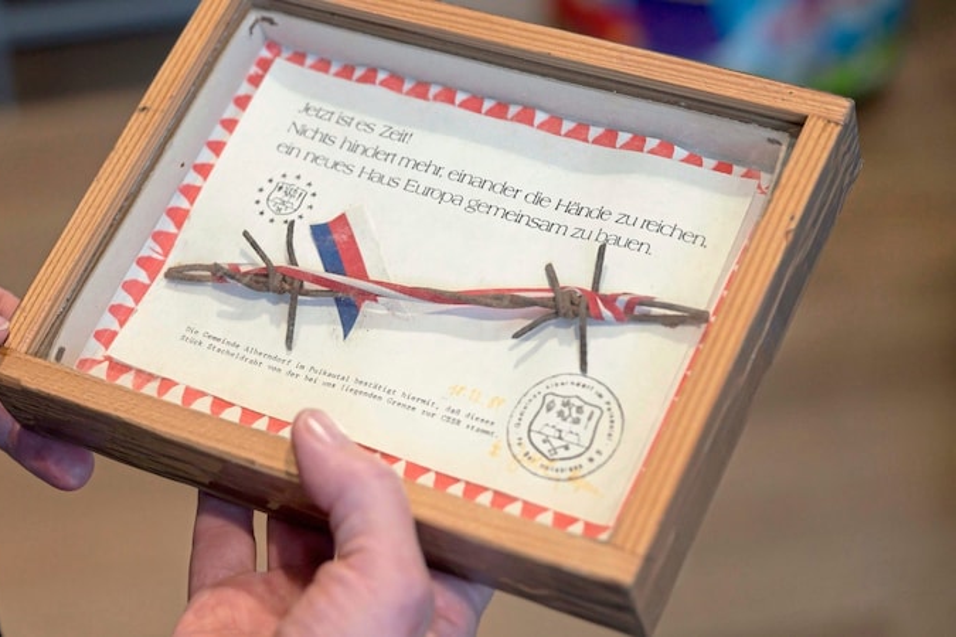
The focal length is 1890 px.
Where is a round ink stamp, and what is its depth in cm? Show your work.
Pixel: (565, 428)
Edges: (509, 449), (621, 405)
Span in the image = √((621 − 509)² + (449 − 405)²) = 120 px
True span ≈ 4.0 cm
Depth = focal length × true span ÷ span in the image = 1890 × 4.0 ÷ 120 = 63.0 cm
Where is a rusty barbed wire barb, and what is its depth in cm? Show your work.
Pixel: (496, 300)
Edges: (169, 271), (708, 317)
Span in the image = √((708 − 169)² + (317 − 271)²) = 541 px
True span ≈ 18.7 cm
Depth = focal length × true span ÷ span in the image = 1890 × 18.7 ÷ 541 = 65.3 cm
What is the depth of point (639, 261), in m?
0.654
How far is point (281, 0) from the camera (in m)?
0.716
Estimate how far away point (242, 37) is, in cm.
72.0
